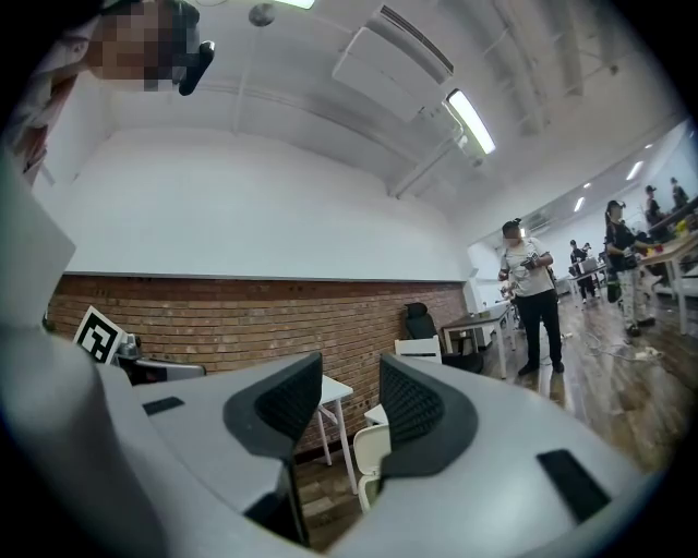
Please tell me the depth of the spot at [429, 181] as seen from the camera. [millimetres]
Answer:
2512 millimetres
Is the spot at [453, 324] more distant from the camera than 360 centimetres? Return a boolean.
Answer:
false
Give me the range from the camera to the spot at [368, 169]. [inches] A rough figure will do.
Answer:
86 inches
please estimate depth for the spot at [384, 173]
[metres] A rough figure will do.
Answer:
2.29 metres
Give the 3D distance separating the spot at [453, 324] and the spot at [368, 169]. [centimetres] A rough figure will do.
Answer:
258 centimetres
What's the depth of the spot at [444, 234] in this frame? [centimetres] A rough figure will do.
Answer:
287 centimetres
